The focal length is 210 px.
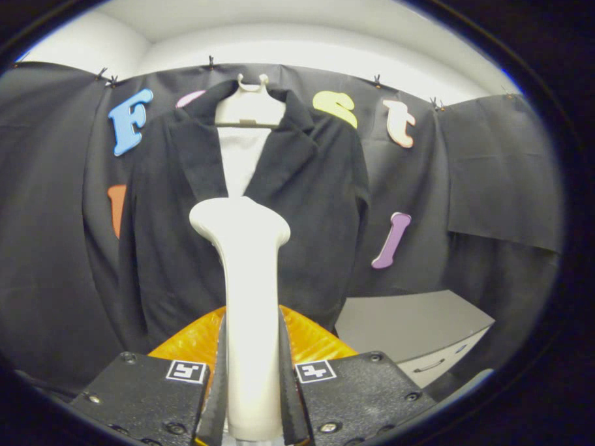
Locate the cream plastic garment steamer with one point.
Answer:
(245, 299)

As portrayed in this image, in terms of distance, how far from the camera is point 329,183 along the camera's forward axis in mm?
327

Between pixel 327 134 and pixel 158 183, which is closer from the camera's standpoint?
pixel 158 183

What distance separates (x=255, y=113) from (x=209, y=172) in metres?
0.154

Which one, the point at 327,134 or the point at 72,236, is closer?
the point at 327,134

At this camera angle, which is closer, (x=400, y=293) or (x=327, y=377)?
(x=327, y=377)

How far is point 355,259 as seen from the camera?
0.341m

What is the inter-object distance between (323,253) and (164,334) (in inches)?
12.68

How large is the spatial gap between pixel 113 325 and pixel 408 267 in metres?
1.562

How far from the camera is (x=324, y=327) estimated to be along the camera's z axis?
32.5 centimetres

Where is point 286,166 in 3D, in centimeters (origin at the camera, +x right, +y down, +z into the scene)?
(-1.4, -9.2, 29.7)

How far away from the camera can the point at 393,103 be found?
78.3cm

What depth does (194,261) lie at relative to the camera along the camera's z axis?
0.939 ft

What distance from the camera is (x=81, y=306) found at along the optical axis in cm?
52.0

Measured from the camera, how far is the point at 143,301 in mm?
272

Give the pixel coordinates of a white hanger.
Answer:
(250, 109)

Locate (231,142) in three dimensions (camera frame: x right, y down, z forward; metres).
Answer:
(-0.098, -0.146, 0.300)

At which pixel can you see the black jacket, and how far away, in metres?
(303, 207), 0.316 metres

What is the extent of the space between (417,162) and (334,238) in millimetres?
830

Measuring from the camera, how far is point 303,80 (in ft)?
2.381
